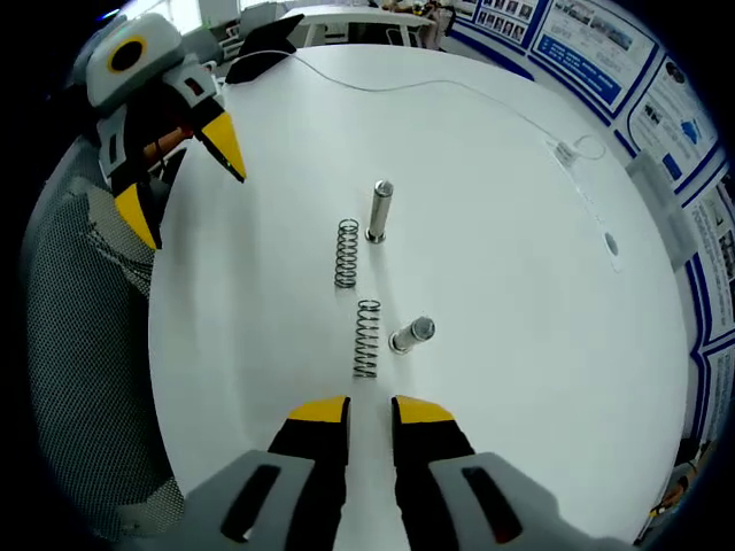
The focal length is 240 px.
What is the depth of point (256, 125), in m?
0.243
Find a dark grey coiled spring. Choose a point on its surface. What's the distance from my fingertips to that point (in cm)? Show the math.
Where the fingertips would meet: pixel (379, 393), depth ≈ 12.5 cm
Dark grey coiled spring: pixel (369, 309), depth ≈ 17.2 cm
Forward = object depth − fingertip depth = 17.2 − 12.5 = 4.7 cm
Right of the fingertips ≈ -0.6 cm
Down from the fingertips ≈ -4.3 cm
Total distance = √(forward² + right² + down²) = √(4.7² + (-0.6)² + (-4.3)²) = 6.4 cm
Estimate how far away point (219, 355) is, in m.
0.150
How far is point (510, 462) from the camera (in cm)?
13.5
